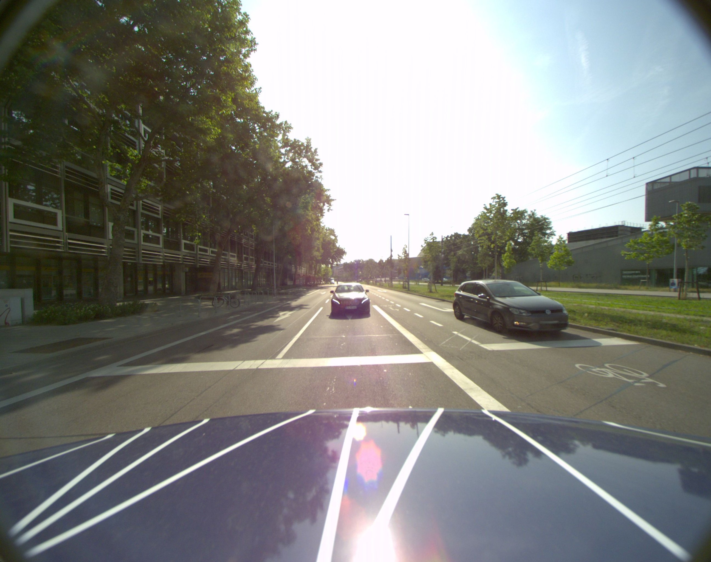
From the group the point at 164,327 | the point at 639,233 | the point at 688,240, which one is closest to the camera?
the point at 164,327

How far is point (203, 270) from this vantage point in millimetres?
33923

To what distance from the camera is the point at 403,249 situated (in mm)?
33792

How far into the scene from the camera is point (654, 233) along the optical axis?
3082 centimetres

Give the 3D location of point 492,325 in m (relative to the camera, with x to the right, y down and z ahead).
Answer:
(3.83, 1.16, 7.03)

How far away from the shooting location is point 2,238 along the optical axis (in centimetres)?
1122

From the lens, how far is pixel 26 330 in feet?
29.0

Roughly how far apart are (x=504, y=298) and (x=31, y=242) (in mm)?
22630

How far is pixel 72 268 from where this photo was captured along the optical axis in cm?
1816

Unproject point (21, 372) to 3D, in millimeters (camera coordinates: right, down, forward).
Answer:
(-6619, 1748, 4922)

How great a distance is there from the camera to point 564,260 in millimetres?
37509

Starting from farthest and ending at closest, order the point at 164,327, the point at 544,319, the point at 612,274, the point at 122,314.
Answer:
the point at 612,274, the point at 122,314, the point at 164,327, the point at 544,319

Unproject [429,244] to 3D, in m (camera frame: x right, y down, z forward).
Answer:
(6.86, -3.68, 23.42)

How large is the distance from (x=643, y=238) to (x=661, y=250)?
18.0 ft

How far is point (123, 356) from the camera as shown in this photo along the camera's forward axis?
20.3 feet

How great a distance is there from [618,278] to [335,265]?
58.4 m

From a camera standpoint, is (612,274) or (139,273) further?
(612,274)

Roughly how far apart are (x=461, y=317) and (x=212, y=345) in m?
8.07

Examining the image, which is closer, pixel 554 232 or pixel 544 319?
pixel 544 319

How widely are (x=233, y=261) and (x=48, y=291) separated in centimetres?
1765

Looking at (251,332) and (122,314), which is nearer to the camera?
(251,332)

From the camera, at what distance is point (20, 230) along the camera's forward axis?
11.9 meters

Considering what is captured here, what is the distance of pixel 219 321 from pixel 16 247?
10.2 meters
